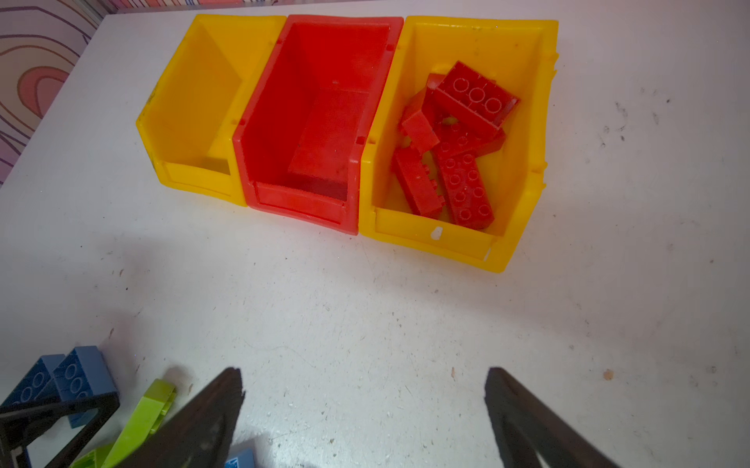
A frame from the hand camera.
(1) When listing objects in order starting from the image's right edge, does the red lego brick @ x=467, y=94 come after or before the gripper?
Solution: before
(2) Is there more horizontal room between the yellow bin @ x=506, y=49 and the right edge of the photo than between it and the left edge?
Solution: no
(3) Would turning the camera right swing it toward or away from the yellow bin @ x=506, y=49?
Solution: toward
